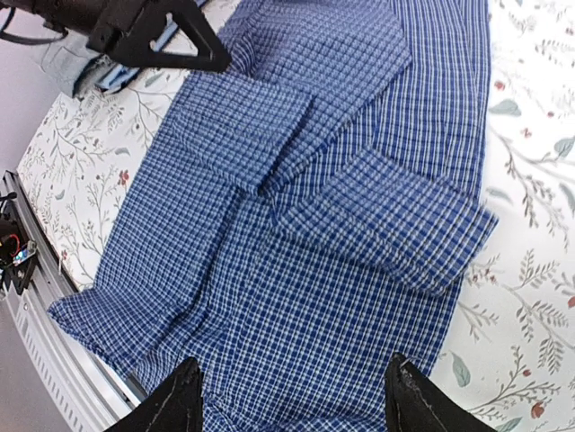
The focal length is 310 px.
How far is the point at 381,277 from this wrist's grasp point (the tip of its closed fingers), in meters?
0.107

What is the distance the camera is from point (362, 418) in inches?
6.43

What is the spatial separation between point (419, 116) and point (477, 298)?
0.463 feet

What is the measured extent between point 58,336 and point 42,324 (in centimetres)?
4.5

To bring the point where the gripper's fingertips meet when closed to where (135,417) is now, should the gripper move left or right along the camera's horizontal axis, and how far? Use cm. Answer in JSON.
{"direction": "left", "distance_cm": 3.9}

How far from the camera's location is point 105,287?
260mm

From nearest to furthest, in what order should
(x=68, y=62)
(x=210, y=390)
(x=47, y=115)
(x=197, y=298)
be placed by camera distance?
(x=210, y=390) → (x=197, y=298) → (x=68, y=62) → (x=47, y=115)

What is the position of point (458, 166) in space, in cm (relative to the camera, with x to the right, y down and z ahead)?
(12.1, -3.4, 19.4)

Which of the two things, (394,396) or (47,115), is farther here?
(47,115)

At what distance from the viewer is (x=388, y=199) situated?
7.26 inches

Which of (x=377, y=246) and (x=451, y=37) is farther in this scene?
(x=451, y=37)

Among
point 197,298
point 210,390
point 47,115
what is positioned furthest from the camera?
point 47,115

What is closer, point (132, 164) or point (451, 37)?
point (451, 37)

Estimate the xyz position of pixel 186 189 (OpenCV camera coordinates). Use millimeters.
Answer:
(-91, -22, 261)

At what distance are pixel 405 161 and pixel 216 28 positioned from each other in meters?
0.291

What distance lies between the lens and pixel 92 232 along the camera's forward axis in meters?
0.292

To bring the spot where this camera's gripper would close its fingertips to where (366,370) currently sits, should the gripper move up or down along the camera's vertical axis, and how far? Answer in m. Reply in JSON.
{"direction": "down", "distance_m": 0.046}

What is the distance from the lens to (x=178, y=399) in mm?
71

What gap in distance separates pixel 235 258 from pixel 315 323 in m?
0.076

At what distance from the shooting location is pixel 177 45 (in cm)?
34.5

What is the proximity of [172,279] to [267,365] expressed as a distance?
0.105m

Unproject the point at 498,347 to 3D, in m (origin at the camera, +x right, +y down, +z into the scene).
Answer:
(0.138, 0.088, 0.157)

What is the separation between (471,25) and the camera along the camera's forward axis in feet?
0.744

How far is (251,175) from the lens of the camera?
8.73 inches

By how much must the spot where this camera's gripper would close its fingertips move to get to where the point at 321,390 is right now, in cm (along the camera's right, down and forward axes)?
(1.9, 6.2, 8.3)

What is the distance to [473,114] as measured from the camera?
202 mm

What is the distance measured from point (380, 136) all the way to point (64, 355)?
39.7 cm
